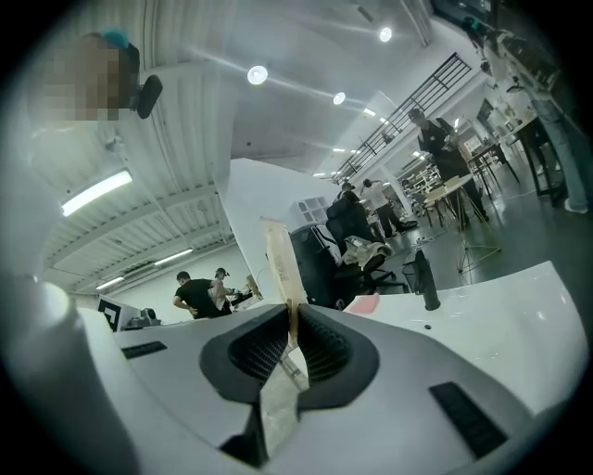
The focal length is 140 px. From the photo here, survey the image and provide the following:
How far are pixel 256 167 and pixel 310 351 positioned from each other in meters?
3.975

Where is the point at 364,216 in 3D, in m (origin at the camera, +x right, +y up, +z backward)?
(0.790, 0.203, -1.505)

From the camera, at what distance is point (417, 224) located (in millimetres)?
2905

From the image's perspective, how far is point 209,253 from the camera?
167.08 inches

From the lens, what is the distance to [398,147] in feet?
12.905

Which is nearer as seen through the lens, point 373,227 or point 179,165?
point 373,227

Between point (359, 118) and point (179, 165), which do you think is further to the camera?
point (359, 118)

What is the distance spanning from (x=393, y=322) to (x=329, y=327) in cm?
44.6

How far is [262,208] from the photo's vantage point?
2.877 metres

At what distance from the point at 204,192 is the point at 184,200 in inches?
14.81

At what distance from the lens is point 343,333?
0.067m

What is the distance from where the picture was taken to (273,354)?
0.077 meters

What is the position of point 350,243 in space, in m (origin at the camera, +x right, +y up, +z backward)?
(0.629, -0.105, -1.535)

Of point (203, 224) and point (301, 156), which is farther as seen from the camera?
point (301, 156)

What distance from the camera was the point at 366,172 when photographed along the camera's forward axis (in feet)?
17.439

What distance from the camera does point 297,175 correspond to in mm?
3885

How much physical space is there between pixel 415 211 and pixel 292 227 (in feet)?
14.185

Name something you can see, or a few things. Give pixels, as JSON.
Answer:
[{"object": "faucet", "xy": [424, 277]}, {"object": "packet", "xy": [278, 263]}]
